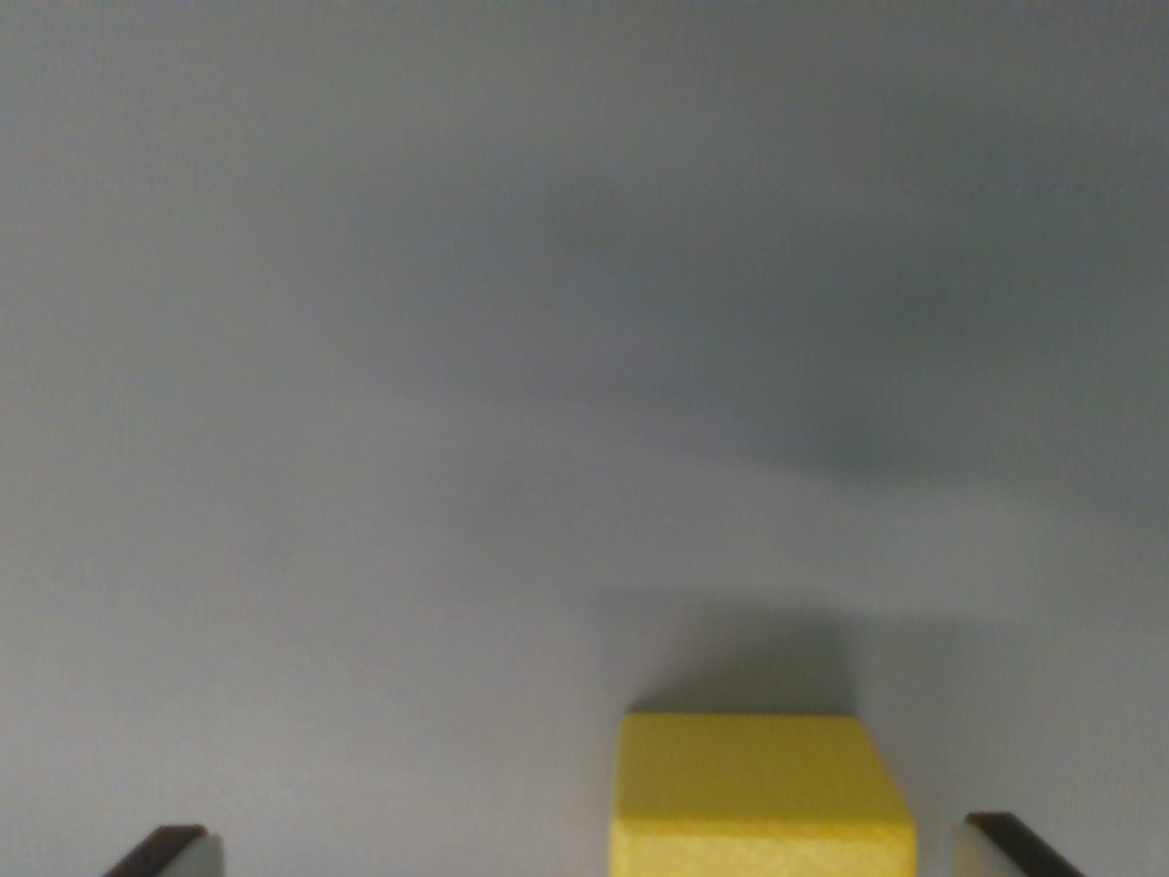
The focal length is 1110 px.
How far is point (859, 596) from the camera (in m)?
0.199
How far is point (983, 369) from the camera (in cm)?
19.4
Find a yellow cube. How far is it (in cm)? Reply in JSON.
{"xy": [724, 795], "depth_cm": 16.9}
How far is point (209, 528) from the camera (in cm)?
20.2
